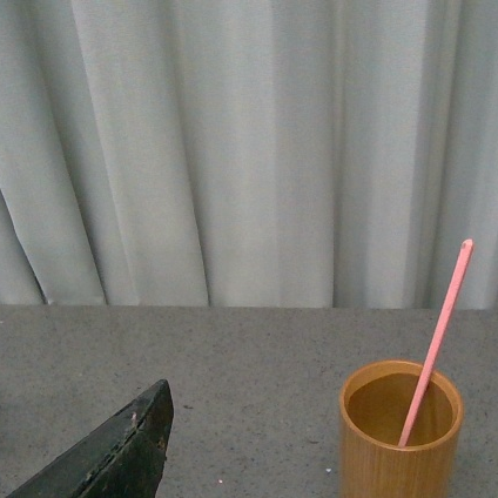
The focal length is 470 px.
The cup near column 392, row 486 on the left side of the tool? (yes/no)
No
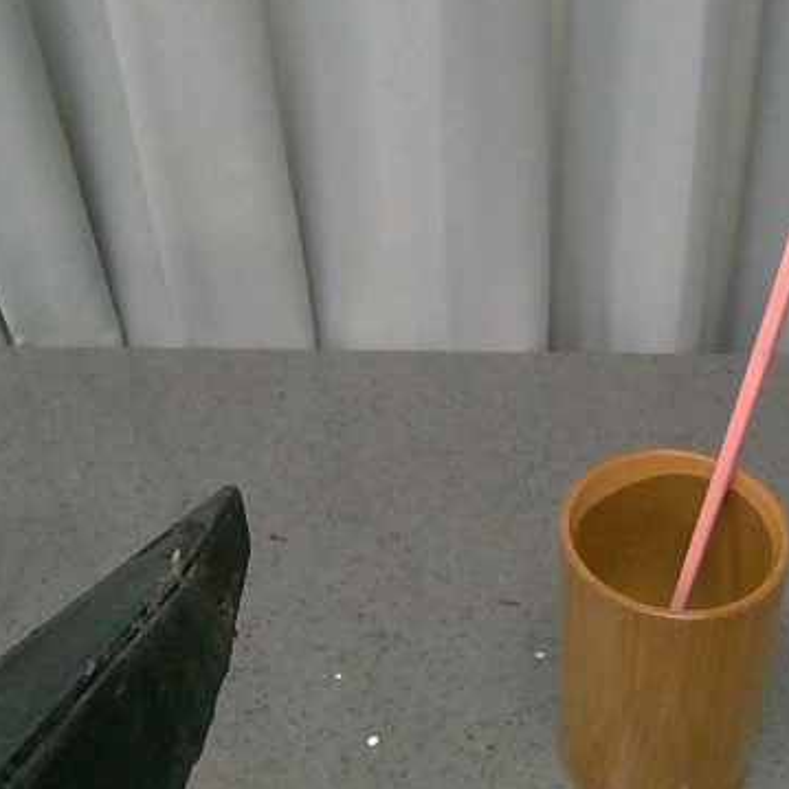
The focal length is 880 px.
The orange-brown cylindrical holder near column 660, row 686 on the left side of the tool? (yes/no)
No
